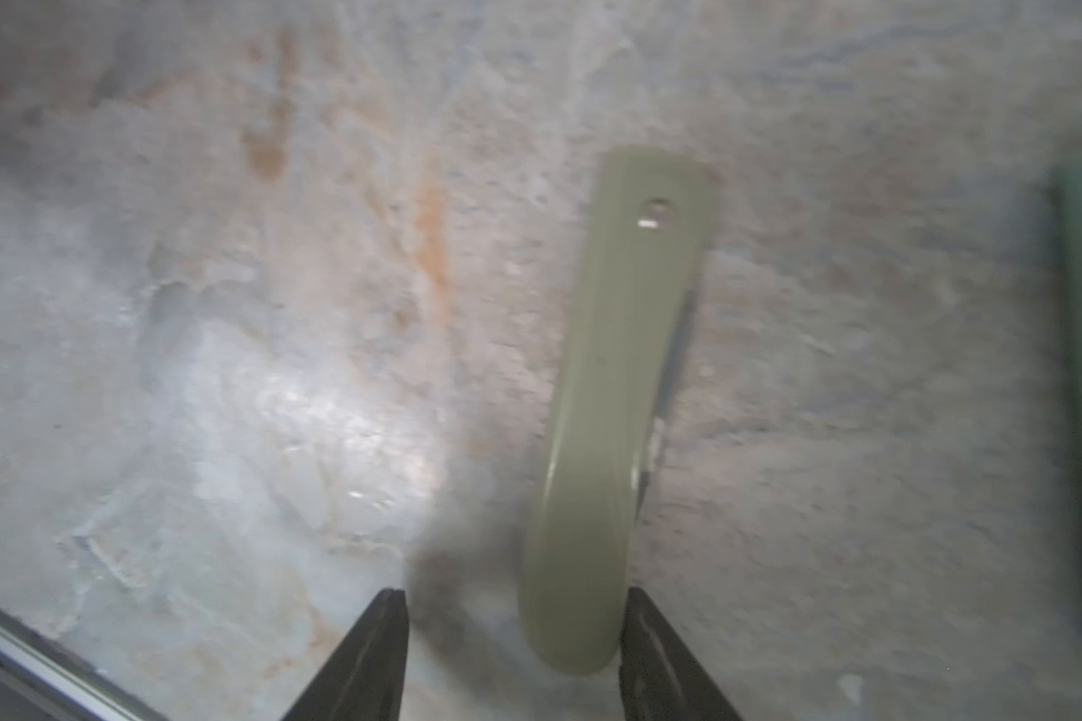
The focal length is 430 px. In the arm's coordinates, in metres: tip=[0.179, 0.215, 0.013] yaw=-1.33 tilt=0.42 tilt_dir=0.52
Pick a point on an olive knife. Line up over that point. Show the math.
Olive knife: pixel (622, 370)
Going straight down, the gripper lands at: (513, 597)
Gap right in the image ~ 0.023 m
Gap up in the image ~ 0.050 m
Image right, in the arm's axes = (cos(yaw), sin(yaw)) = (cos(-1.33), sin(-1.33)) = (0.238, -0.971)
Image up, in the arm's axes = (-sin(yaw), cos(yaw)) = (0.971, 0.238)
Move = gap right * image right + gap up * image up = 0.023 * (0.238, -0.971) + 0.050 * (0.971, 0.238) = (0.054, -0.010) m
Goal = tip + move = (0.179, 0.215) + (0.054, -0.010) = (0.233, 0.205) m
Distance to move = sqrt(0.054**2 + (-0.010)**2) = 0.055 m
Lined up before the move (within 0.02 m)? 0.055 >= 0.02, so no
